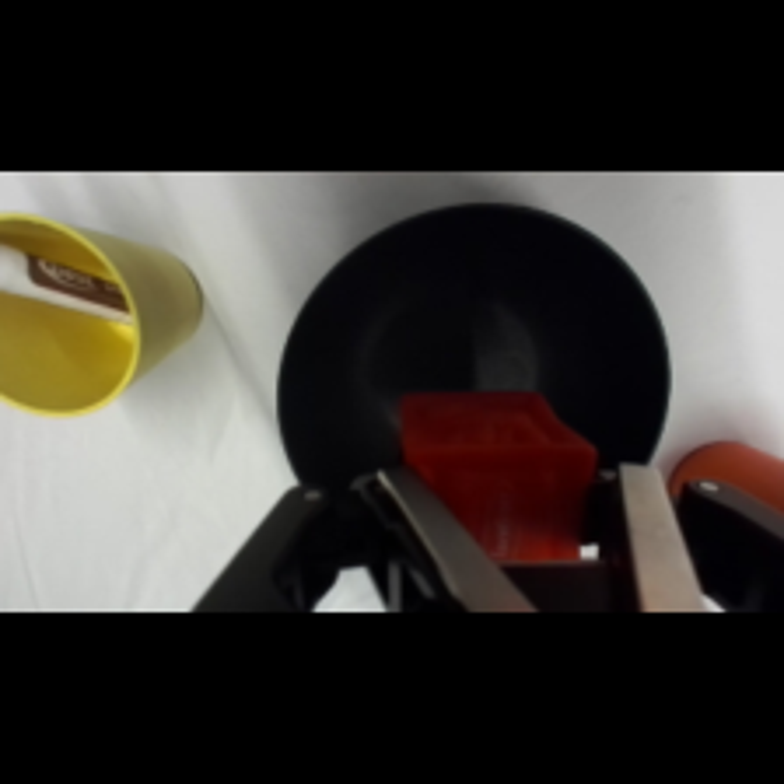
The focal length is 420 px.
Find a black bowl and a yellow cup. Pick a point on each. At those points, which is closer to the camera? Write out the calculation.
Black bowl: pixel (495, 299), depth ≈ 23.6 cm
Yellow cup: pixel (54, 362), depth ≈ 20.7 cm
Comparison: 20.7 < 23.6
Closer to the camera: yellow cup
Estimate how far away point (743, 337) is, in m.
0.242
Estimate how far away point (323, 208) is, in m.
0.227
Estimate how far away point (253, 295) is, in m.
0.241
